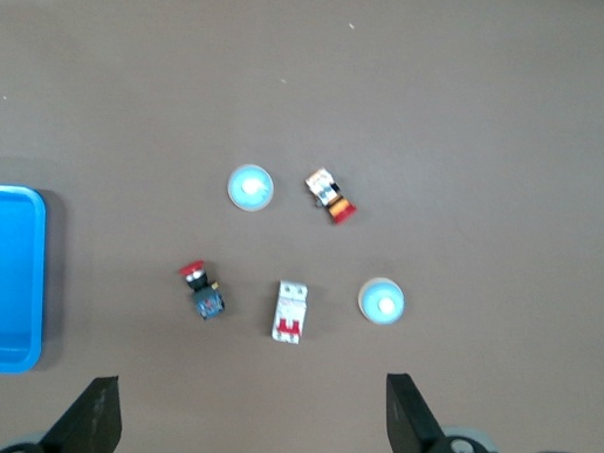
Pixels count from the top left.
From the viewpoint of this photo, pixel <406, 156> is 66.3 cm away.
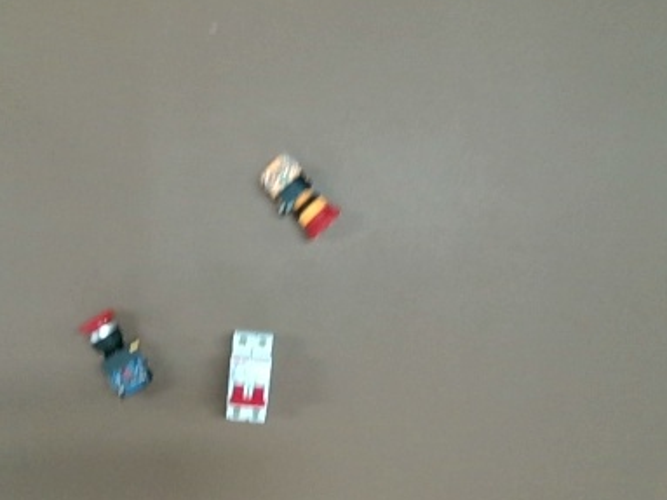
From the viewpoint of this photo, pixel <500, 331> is 66.4 cm away.
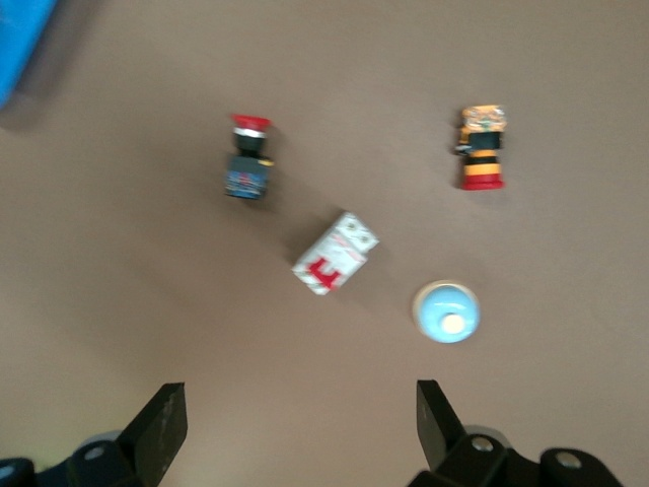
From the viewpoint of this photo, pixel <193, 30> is 37.7 cm away.
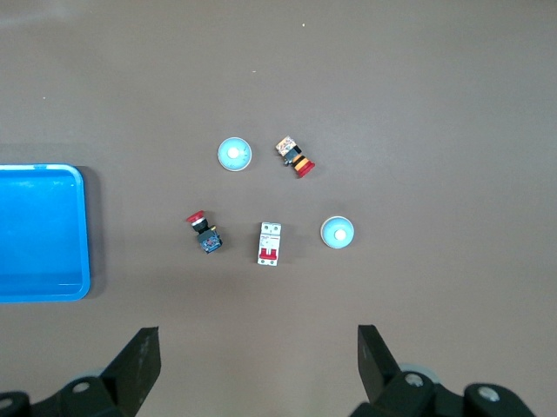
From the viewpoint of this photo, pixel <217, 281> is 67.1 cm away.
